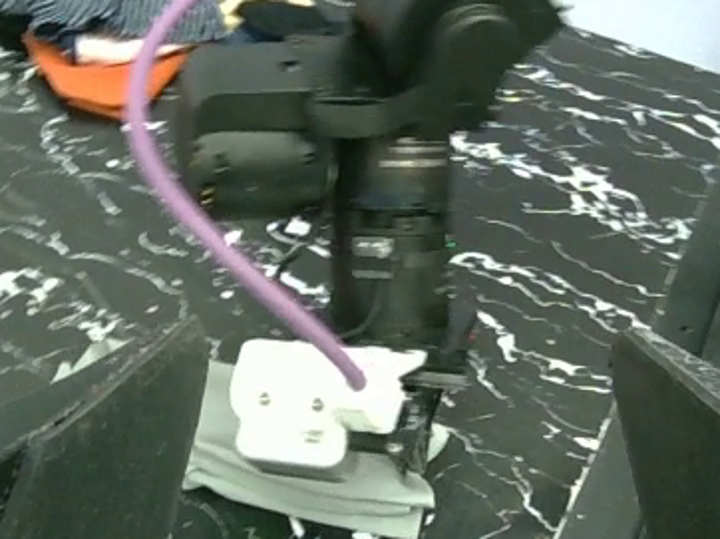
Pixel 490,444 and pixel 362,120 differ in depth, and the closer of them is pixel 362,120.
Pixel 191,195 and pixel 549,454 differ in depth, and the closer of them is pixel 191,195.
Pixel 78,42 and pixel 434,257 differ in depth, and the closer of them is pixel 434,257.
